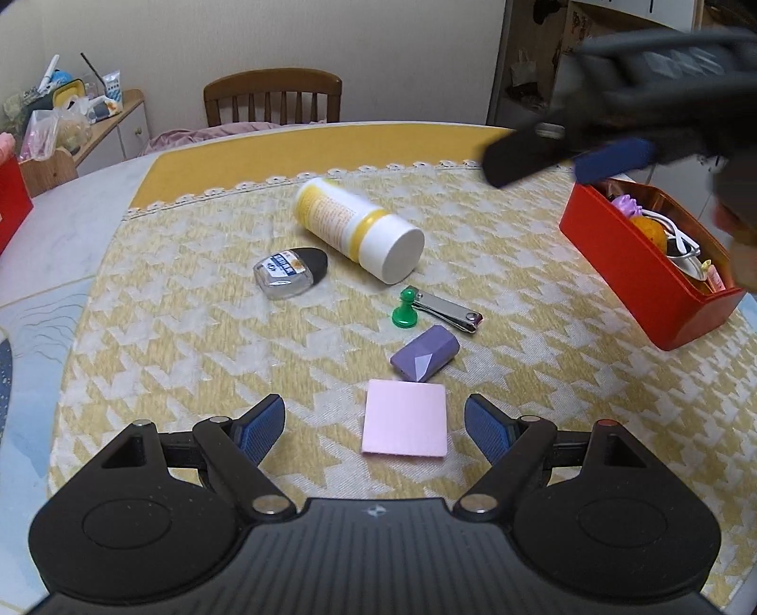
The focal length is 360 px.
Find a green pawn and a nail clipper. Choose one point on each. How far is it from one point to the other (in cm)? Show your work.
Green pawn: pixel (404, 308), depth ≈ 22.2 cm
Nail clipper: pixel (447, 314), depth ≈ 22.4 cm
Difference across the image ≈ 2.8 cm
Depth difference = 22.4 − 22.2 = 0.2 cm
Straight-line distance = √(difference across the image² + depth difference²) = √(2.8² + 0.2²) = 2.8 cm
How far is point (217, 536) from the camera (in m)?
0.047
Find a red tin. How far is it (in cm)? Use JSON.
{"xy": [648, 276], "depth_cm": 22.4}
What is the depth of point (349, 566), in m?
0.044
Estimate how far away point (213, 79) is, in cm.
83.1
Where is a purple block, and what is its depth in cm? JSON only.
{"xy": [425, 353], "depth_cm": 19.4}
